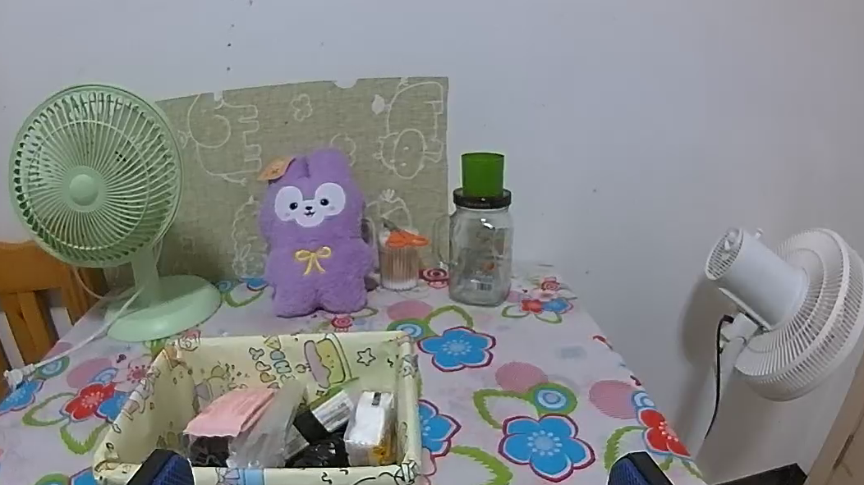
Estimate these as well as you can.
- If the robot visits the green cap located at 483,170 first and then the purple plush bunny, which way does it travel between them, right or left?
- left
- If a hook dragged the white floor fan located at 802,295 horizontally until it lined up with the picture's centre, would it move right or left?
- left
- With pixel x growing to the right, is the x of the white floor fan located at 802,295 minus the x of the purple plush bunny negative or positive?
- positive
- Should a centred tool travel away from or towards the right side of the frame to grab the green desk fan located at 95,158?
- away from
